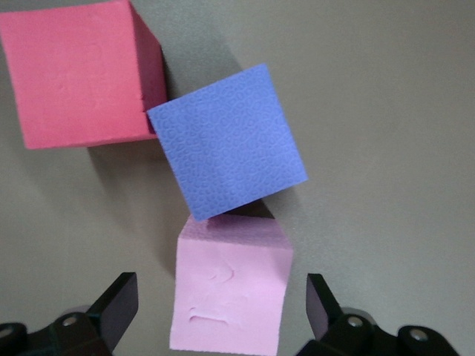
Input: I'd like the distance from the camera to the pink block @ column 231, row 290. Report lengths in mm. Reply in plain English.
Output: Depth: 150 millimeters.
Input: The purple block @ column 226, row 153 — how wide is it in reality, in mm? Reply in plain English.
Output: 60 millimeters or so.
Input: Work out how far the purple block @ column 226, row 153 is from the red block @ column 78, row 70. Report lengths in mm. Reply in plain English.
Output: Around 79 millimeters.
